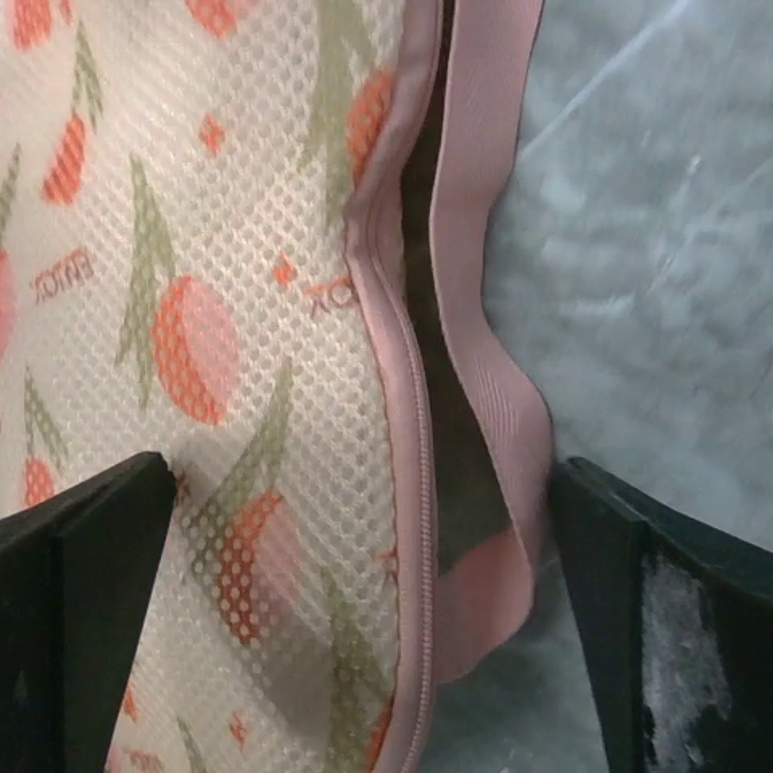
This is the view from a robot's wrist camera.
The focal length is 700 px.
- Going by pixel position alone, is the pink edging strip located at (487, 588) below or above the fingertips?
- In the photo, the pink edging strip located at (487, 588) is below the fingertips.
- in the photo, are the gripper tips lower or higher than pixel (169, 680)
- In the photo, the gripper tips appear higher than pixel (169, 680).
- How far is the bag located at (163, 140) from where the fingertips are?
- My estimate: 80 millimetres.
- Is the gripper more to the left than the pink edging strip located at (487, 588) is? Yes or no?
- yes
